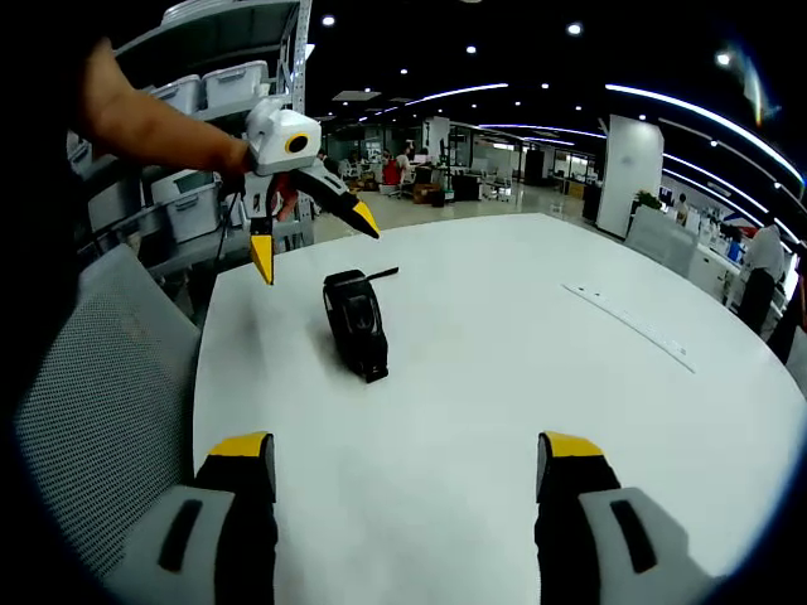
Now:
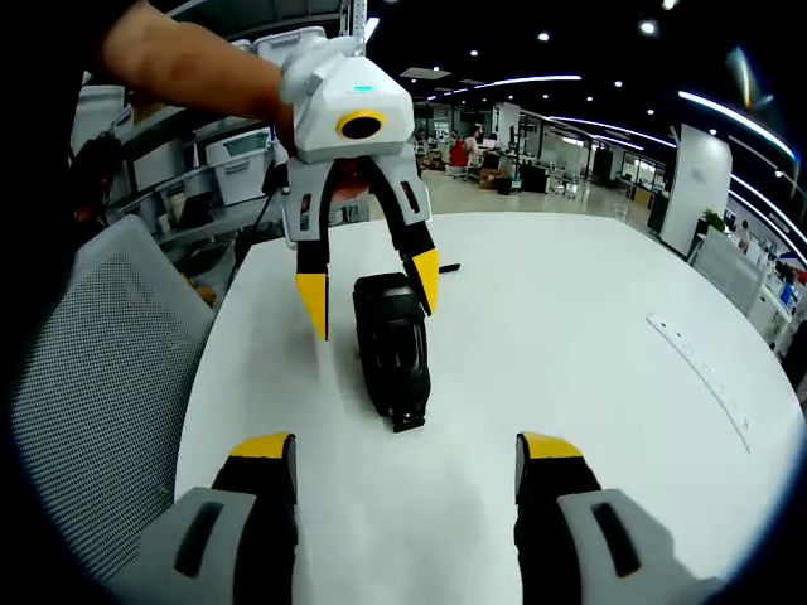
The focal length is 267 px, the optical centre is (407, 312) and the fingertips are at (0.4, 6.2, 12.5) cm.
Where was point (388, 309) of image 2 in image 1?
[350, 291]
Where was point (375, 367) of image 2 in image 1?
[347, 333]
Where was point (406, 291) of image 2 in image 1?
[361, 279]
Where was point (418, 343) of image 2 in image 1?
[374, 312]
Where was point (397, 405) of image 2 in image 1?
[366, 362]
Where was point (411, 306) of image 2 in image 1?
[367, 288]
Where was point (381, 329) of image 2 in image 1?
[347, 304]
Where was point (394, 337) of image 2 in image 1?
[357, 307]
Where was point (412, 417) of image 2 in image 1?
[378, 369]
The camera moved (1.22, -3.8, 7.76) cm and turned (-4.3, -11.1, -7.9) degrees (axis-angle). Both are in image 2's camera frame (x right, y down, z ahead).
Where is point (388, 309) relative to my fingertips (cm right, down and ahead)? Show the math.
In image 1: (350, 291)
Lens distortion: small
Corrected for the turn = (350, 291) rotated by (4.3, 11.1, 7.9) degrees = (407, 267)
Disparity in y = 267 - 309 = -42 px
Pixels from centre = 267 - 312 = -45 px
Depth = (focal length · move down - pixels from centre · move ahead) / disparity = (267 · (-3.8) - (-45) · 7.76) / (-42) = (-1014.6 - (-349.2)) / (-42) = -665.4 / (-42) = 15.8 cm
Right of the camera = (x - centre x) · depth / focal length = (388 - 407) · 15.8 / 267 = -1.1 cm
Down from the camera = (y - centre y) · depth / focal length = (309 - 312) · 15.8 / 267 = -0.2 cm
From the fingertips = (right, down, depth) - fingertips = (-1.1, -0.2, 15.8) - (0.4, 6.2, 12.5) = (-1.5, -6.4, 3.3) cm
Between the fingers? no
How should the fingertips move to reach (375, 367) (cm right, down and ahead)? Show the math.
In image 1: (347, 333)
Lens distortion: small
Corrected for the turn = (347, 333) rotated by (4.3, 11.1, 7.9) degrees = (399, 308)
Disparity in y = 308 - 367 = -59 px
Pixels from centre = 308 - 312 = -4 px
Depth = (focal length · move down - pixels from centre · move ahead) / disparity = (267 · (-3.8) - (-4) · 7.76) / (-59) = (-1014.6 - (-31.04)) / (-59) = -983.56 / (-59) = 16.7 cm
Right of the camera = (x - centre x) · depth / focal length = (375 - 407) · 16.7 / 267 = -2.0 cm
Down from the camera = (y - centre y) · depth / focal length = (367 - 312) · 16.7 / 267 = 3.4 cm
From the fingertips = (right, down, depth) - fingertips = (-2.0, 3.4, 16.7) - (0.4, 6.2, 12.5) = (-2.4, -2.8, 4.2) cm
Between the fingers? no
